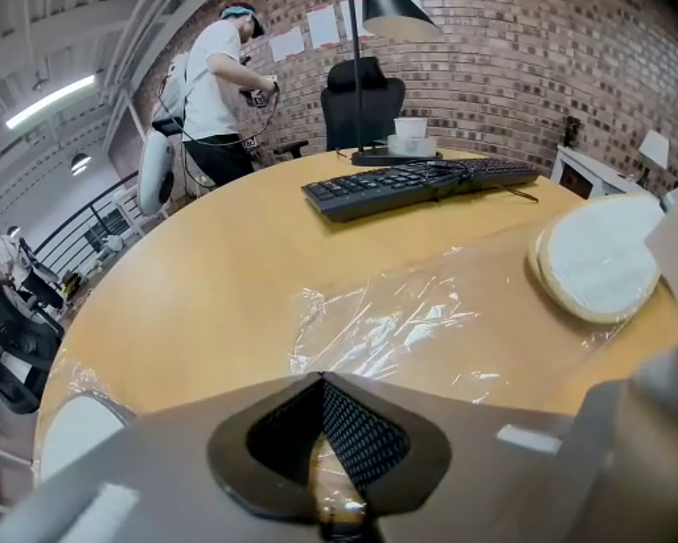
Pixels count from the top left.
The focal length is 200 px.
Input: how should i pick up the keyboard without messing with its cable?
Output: grip the keyboard by its solid edges and keep the fingers clear of the cable bundled on top.
Input: I'm checking: the point located at (407, 325) further than 6 cm from the camera? Return a boolean.
Output: True
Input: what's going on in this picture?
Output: a gripper is over a wooden table with a black keyboard, clear plastic, white round-ended objects and a lamp, while a person in a white shirt and cap stands near a brick wall in the background.
Input: Let me know the depth of point (201, 204). I need it in centimeters.
Output: 41.0 cm.
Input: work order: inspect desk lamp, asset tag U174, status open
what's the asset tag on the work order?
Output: it's U174
